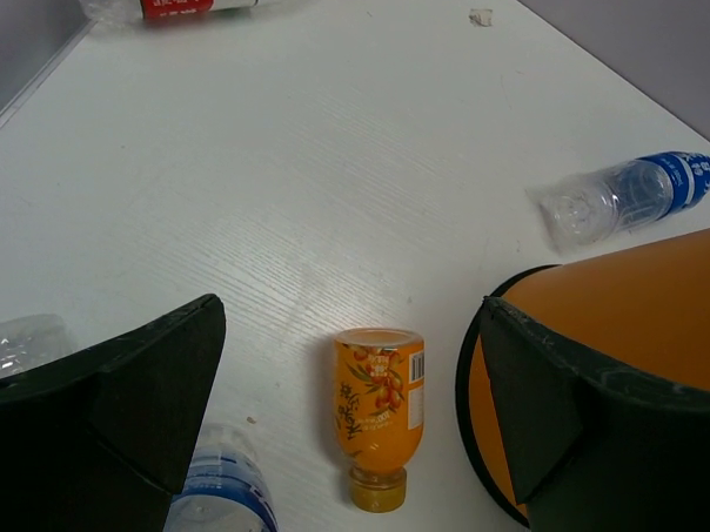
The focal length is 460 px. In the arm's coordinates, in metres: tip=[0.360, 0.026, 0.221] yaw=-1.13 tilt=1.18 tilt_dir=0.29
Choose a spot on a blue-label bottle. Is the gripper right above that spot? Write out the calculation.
Blue-label bottle: at (222, 492)
Where the gripper would land: (266, 348)
Gap right in the picture ≈ -0.032 m
Gap up in the picture ≈ -0.066 m
Picture right, in the arm's axes = (cos(yaw), sin(yaw)) = (cos(-1.13), sin(-1.13)) = (0.427, -0.904)
Picture up, in the arm's axes = (-sin(yaw), cos(yaw)) = (0.904, 0.427)
Move = gap right × picture right + gap up × picture up = -0.032 × (0.427, -0.904) + (-0.066) × (0.904, 0.427) = (-0.073, 0.001) m
Goal = tip + move = (0.360, 0.026) + (-0.073, 0.001) = (0.287, 0.027) m
Distance to move = √((-0.073)² + 0.001²) = 0.073 m
Lined up (within 0.02 m)? 0.073 ≥ 0.02, so no
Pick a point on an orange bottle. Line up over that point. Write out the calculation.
Orange bottle: at (377, 408)
Where the gripper would land: (266, 348)
Gap right in the picture ≈ 0.063 m
Gap up in the picture ≈ -0.040 m
Picture right, in the arm's axes = (cos(yaw), sin(yaw)) = (cos(-1.13), sin(-1.13)) = (0.427, -0.904)
Picture up, in the arm's axes = (-sin(yaw), cos(yaw)) = (0.904, 0.427)
Move = gap right × picture right + gap up × picture up = 0.063 × (0.427, -0.904) + (-0.040) × (0.904, 0.427) = (-0.009, -0.074) m
Goal = tip + move = (0.360, 0.026) + (-0.009, -0.074) = (0.351, -0.048) m
Distance to move = √((-0.009)² + (-0.074)²) = 0.075 m
Lined up to begin with (within 0.02 m)? 0.075 ≥ 0.02, so no
